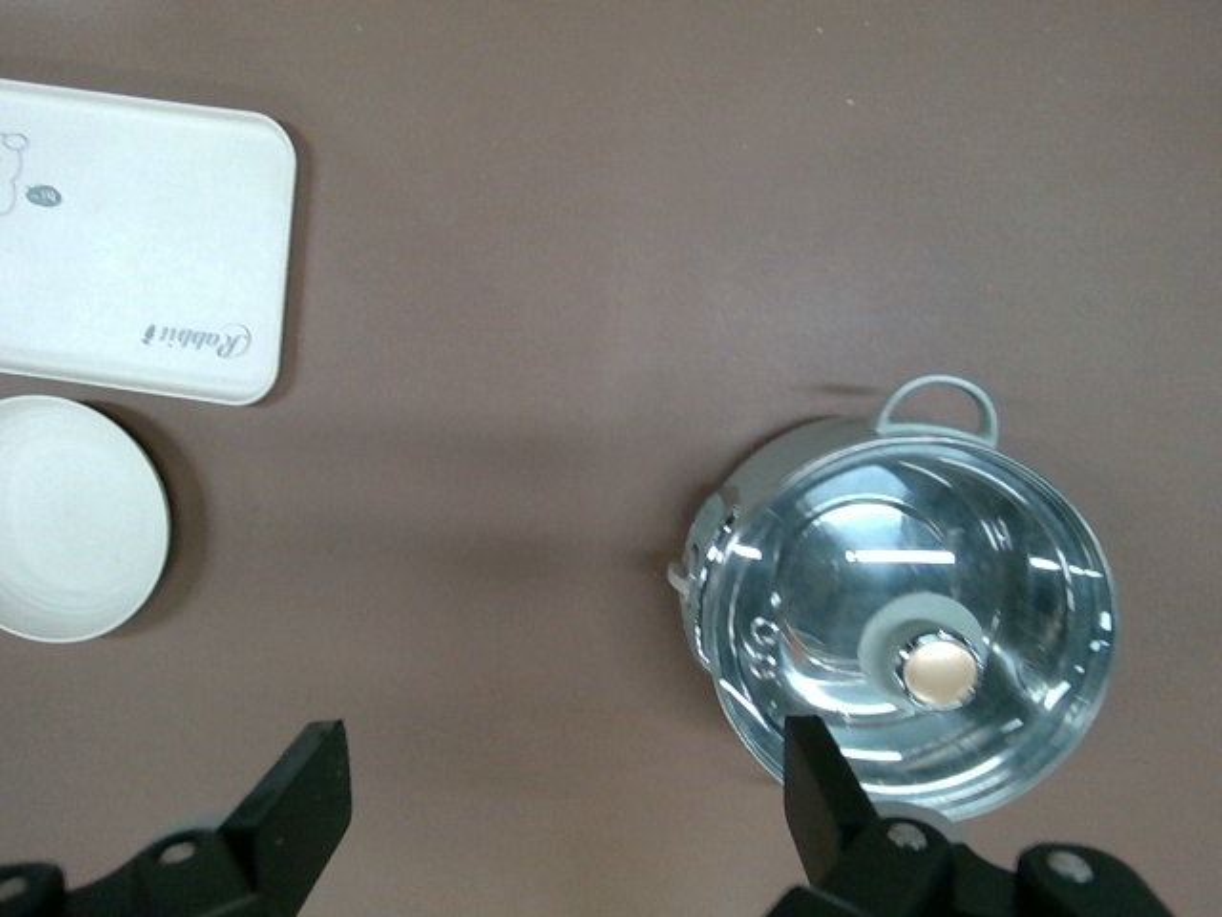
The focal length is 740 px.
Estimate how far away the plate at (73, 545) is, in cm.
59.2
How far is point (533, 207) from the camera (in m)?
0.554
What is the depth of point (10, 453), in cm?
59.6
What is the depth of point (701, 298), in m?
0.554
